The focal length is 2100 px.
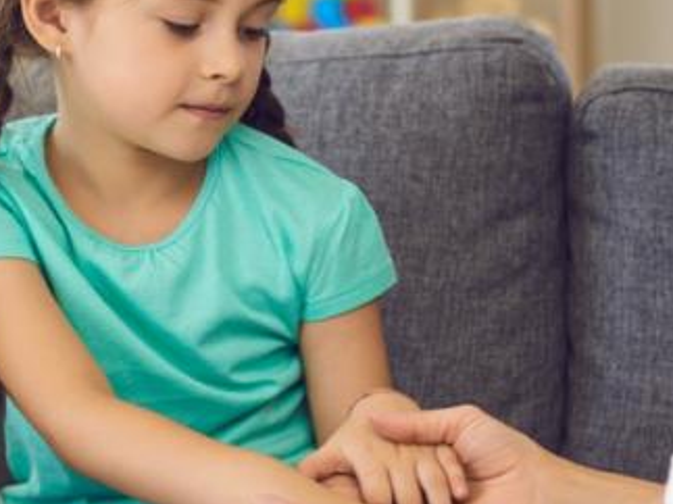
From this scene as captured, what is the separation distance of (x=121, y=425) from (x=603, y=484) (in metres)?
0.36

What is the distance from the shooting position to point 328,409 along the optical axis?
1719 millimetres

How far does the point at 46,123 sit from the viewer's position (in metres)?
1.81

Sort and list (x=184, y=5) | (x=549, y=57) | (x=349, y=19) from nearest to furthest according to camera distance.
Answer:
(x=184, y=5) → (x=549, y=57) → (x=349, y=19)

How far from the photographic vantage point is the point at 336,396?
171 cm

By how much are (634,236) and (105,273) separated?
1.58 feet

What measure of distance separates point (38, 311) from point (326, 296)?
23cm

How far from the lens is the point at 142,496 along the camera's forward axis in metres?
1.59

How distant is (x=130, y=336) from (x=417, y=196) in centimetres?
33

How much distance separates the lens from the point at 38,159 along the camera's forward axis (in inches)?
69.2

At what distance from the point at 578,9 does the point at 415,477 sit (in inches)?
129

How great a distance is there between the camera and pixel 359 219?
172cm

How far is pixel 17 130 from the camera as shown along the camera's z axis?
1804mm

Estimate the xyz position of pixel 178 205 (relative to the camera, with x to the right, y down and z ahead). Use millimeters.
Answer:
(-133, -39, 1760)

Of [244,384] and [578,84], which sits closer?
[244,384]

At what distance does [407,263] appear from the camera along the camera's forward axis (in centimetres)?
189

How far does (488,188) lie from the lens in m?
1.90

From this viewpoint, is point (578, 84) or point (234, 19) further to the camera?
point (578, 84)

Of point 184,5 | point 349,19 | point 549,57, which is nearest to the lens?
point 184,5

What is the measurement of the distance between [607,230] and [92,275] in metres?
0.48

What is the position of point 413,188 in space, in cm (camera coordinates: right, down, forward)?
(7, -6, 190)

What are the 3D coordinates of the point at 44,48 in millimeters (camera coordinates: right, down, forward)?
(-245, -171, 1764)
